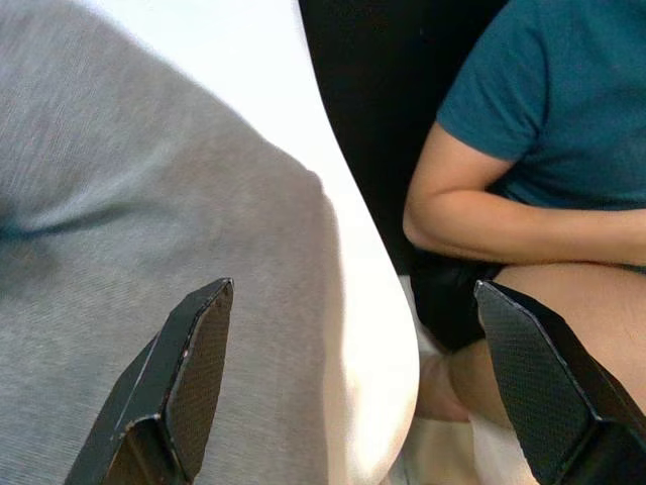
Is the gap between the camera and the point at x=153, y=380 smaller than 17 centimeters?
yes

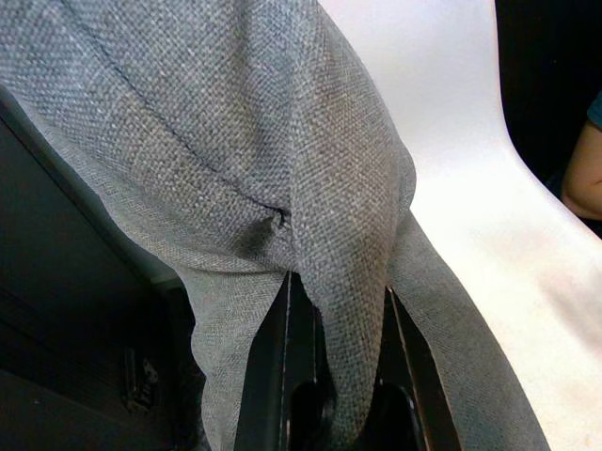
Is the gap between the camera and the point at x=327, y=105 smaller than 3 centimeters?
no

